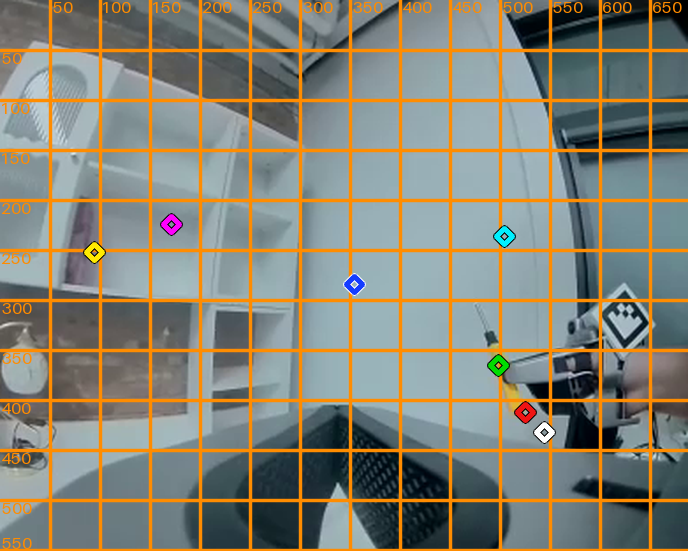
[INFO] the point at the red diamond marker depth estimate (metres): 0.572
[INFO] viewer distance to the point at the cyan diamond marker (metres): 0.671
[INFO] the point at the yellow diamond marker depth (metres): 0.666
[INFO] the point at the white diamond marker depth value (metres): 0.528
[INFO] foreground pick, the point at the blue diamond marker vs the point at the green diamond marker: point at the green diamond marker
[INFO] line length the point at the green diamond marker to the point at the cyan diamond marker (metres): 0.485
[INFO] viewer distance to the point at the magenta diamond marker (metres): 0.866
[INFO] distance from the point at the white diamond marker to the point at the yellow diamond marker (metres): 1.410
